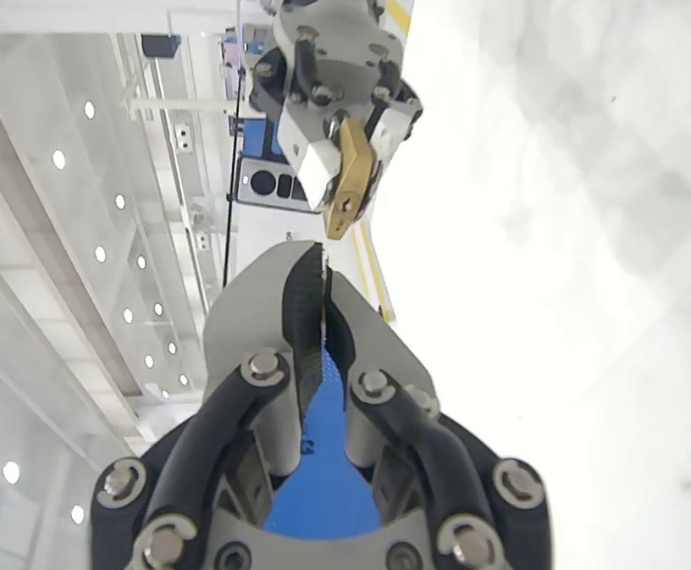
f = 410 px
Operator: Tell me: the point at (456, 354) or the lock at (351, 174), which is nearer the camera?
Robot: the lock at (351, 174)
Operator: Taking the point at (590, 569) as the closer one, how much farther is the point at (0, 63)?
Robot: 319.6cm
Operator: the depth at the point at (499, 344)?
Robot: 40.0cm
Operator: Out of the point at (585, 522) and the point at (62, 301), which one is the farther away?
Robot: the point at (62, 301)
Operator: how far is it the point at (456, 354) to the lock at (351, 174)
Robot: 37.2cm
Operator: Is the point at (585, 205) nearer than 57cm to the camera or not?
Robot: yes
Operator: Give the 3D distance separating the point at (590, 569) and the point at (62, 301).
Robot: 563.3cm
